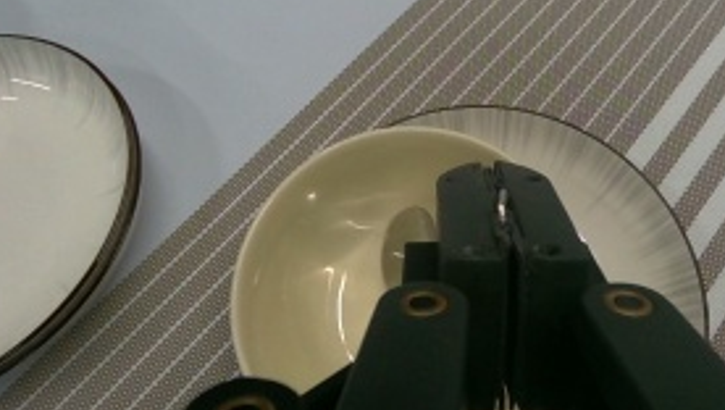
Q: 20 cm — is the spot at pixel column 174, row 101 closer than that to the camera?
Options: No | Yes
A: No
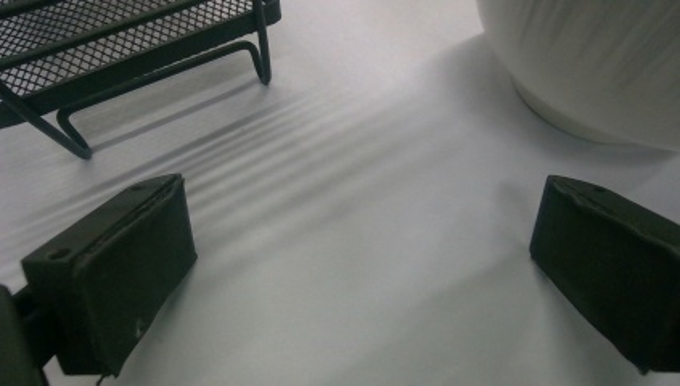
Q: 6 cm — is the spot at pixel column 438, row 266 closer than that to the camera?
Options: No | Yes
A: No
